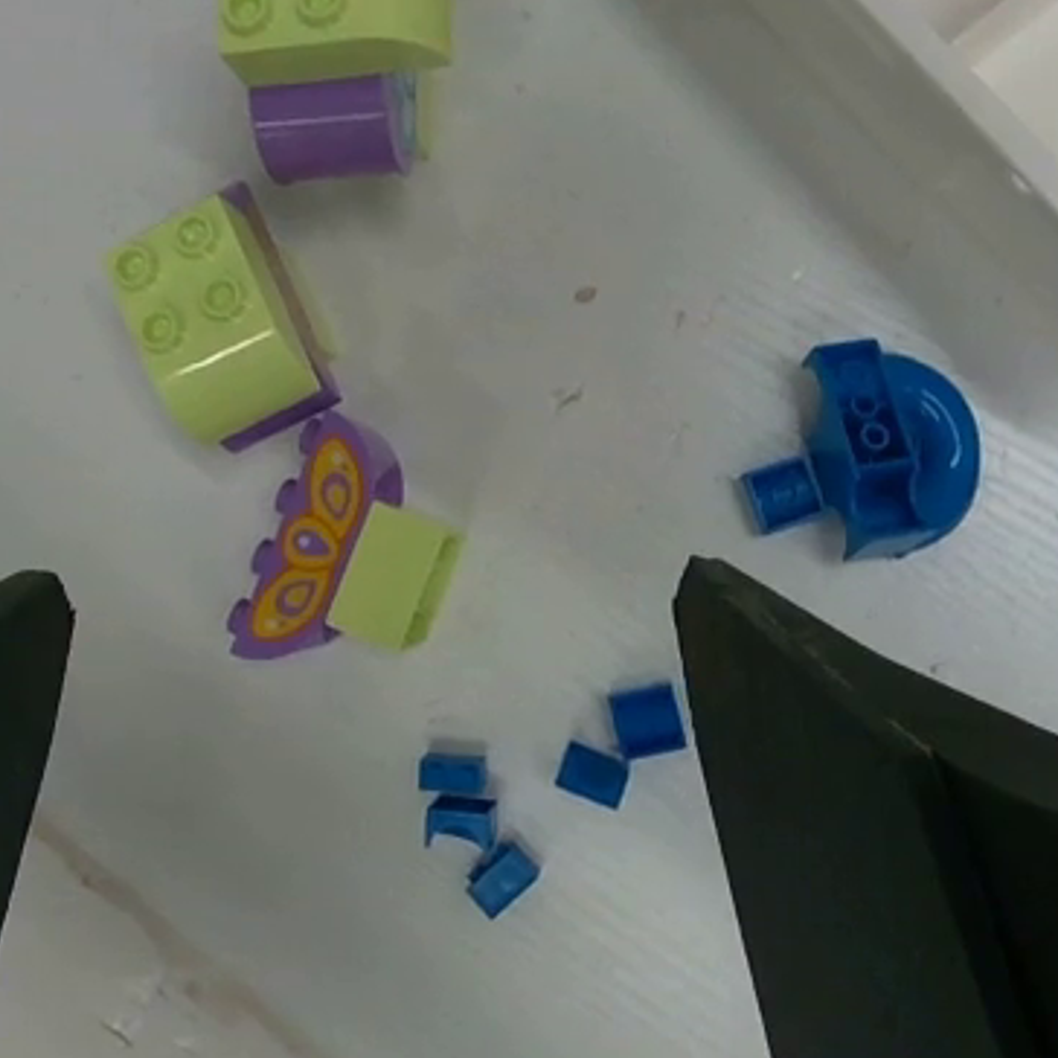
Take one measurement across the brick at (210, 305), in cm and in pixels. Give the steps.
True size ≈ 5.6 cm
Opposite edges: (169, 219), (271, 434)
Apparent size = sqrt((271 - 169)^2 + (434 - 219)^2) = 238 px
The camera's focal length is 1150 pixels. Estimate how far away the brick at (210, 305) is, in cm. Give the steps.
Depth = focal length * true size / apparent size = 1150 * 5.6 / 238 = 27.1 cm
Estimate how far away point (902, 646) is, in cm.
27.4
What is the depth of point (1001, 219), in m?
0.250
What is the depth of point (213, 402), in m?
0.261
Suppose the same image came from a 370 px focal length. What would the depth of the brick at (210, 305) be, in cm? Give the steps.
Depth = focal length * true size / apparent size = 370 * 5.6 / 238 = 8.7 cm
